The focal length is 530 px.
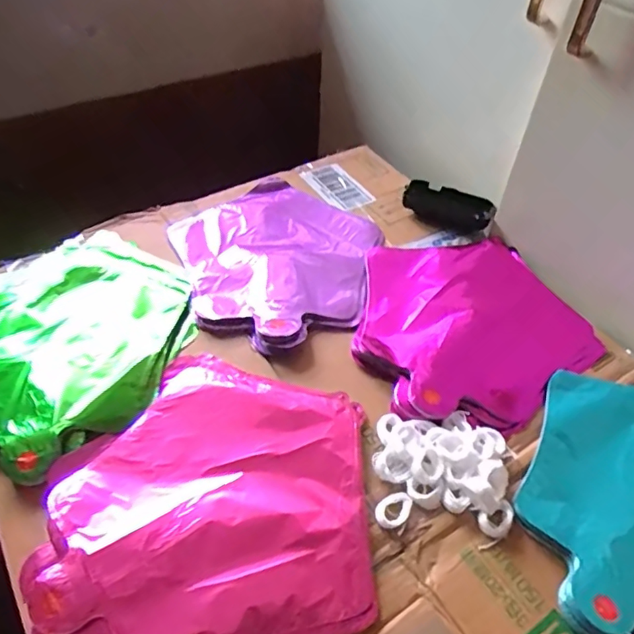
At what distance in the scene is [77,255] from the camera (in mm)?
594

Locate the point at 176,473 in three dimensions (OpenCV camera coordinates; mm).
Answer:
(-113, 126, 423)

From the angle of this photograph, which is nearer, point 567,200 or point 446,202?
point 567,200

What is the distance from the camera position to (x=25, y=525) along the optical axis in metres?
0.402

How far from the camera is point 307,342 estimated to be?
509 millimetres

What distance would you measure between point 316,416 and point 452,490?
0.412 feet

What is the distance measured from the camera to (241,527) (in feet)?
1.277

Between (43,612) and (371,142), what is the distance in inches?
40.06

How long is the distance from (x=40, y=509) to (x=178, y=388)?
0.142 m

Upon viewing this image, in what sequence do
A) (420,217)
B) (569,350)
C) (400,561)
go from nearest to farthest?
(400,561), (569,350), (420,217)

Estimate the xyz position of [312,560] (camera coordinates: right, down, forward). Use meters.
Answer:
(-0.003, 0.175, 0.378)

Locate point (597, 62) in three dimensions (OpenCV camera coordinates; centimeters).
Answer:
(25.4, -23.1, 47.8)

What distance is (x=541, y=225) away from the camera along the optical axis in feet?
1.972

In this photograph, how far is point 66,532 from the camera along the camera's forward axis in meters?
0.382

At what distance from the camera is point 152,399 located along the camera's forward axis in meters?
0.464

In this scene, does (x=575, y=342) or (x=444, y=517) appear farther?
(x=575, y=342)

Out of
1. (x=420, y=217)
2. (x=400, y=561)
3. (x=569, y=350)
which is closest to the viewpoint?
(x=400, y=561)

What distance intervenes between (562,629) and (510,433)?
0.499ft

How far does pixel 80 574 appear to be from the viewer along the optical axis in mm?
361

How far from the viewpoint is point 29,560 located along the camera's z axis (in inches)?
15.12

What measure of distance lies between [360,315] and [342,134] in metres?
0.700

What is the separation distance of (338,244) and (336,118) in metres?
0.587
